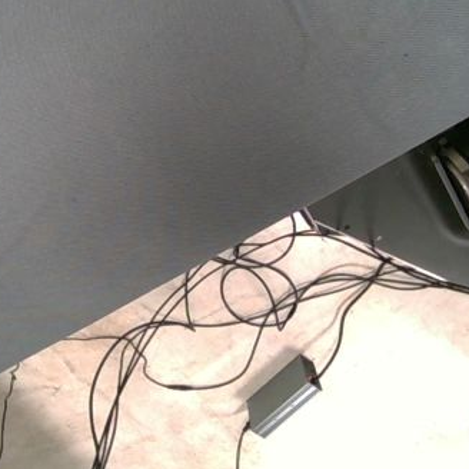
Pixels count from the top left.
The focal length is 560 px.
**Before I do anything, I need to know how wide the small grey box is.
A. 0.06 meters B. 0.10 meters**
B.

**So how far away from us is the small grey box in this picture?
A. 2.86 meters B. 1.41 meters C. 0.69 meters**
B.

